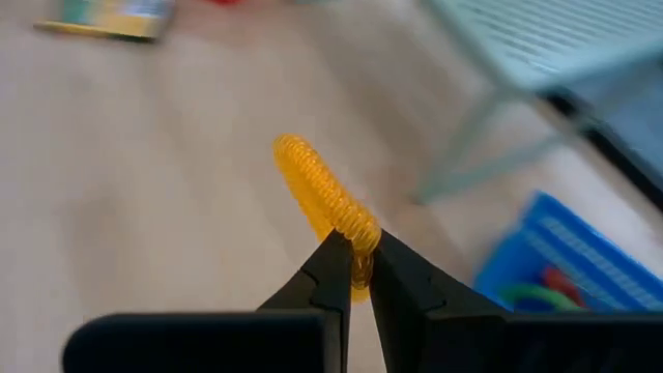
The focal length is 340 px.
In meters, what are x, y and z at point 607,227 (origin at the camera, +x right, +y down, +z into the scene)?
(0.286, 0.044, 0.343)

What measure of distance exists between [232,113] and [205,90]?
0.040 meters

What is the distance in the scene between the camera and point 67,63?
328mm

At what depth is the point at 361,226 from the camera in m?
0.096

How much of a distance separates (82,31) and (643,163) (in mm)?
623

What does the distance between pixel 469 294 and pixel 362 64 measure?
14.62 inches

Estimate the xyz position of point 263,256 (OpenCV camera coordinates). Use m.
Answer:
(-0.053, 0.057, 0.270)

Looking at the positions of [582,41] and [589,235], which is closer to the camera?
[582,41]

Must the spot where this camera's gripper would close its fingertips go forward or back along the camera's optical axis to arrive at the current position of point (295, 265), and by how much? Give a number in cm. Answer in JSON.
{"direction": "forward", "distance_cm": 16.2}

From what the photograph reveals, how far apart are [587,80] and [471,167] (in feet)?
0.476

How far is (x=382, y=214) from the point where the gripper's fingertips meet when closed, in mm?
201

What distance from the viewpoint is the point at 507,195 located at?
0.341m

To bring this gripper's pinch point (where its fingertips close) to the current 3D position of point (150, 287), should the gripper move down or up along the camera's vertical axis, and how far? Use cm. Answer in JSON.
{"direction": "down", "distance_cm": 5.7}

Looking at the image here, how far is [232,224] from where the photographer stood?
279 millimetres

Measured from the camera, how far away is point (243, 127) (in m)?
0.326

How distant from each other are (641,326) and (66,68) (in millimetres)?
429

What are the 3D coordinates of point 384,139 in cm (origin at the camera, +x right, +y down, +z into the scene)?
(5.7, -4.7, 34.9)

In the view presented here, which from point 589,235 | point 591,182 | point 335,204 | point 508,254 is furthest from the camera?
point 591,182

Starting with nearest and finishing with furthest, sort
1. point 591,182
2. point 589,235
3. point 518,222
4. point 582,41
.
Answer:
point 582,41, point 589,235, point 518,222, point 591,182

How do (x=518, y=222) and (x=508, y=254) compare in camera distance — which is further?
(x=518, y=222)

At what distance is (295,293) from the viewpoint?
0.064 meters

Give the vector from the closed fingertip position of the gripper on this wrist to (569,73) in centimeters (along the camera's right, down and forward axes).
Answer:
(13.4, -8.6, 9.2)

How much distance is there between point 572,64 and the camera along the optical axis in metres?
0.206

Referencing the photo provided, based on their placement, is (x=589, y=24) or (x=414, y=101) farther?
(x=414, y=101)

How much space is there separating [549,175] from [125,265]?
414 mm

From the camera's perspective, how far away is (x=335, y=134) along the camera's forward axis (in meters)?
0.342

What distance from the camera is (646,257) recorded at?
1.090 feet
